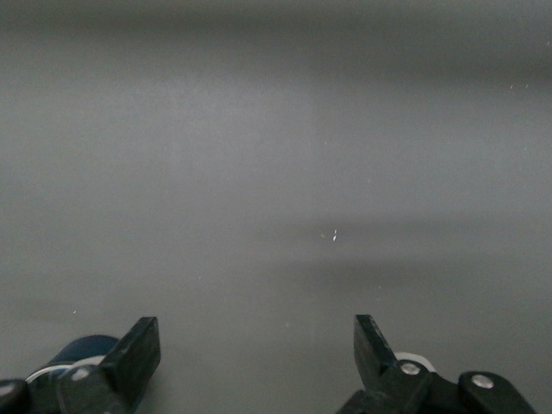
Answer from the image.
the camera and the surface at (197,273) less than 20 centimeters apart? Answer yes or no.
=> No
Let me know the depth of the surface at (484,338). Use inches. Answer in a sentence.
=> The distance from the camera to the surface at (484,338) is 21.9 inches.
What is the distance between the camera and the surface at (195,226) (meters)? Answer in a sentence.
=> From the lens, the surface at (195,226) is about 0.526 meters away.
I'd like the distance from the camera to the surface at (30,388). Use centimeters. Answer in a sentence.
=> From where the picture was taken, the surface at (30,388) is about 10.3 centimeters away.
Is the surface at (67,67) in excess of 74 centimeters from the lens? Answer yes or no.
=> No
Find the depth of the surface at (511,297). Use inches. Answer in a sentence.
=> The surface at (511,297) appears at a camera distance of 21.5 inches.
